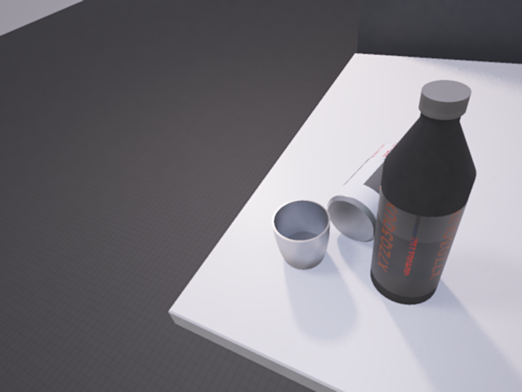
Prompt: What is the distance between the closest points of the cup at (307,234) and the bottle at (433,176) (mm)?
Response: 46 mm.

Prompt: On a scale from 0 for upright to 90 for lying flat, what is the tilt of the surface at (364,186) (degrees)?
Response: 88 degrees.

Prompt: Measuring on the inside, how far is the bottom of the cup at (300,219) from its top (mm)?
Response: 48 mm.

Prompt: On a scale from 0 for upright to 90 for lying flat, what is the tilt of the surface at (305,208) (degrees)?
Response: 2 degrees.

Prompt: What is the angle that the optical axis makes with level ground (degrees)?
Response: 43 degrees.

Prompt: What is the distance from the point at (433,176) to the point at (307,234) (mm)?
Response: 198 mm.

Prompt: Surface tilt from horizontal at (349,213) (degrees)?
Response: 90 degrees.

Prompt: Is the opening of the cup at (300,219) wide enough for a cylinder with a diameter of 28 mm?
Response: Yes.

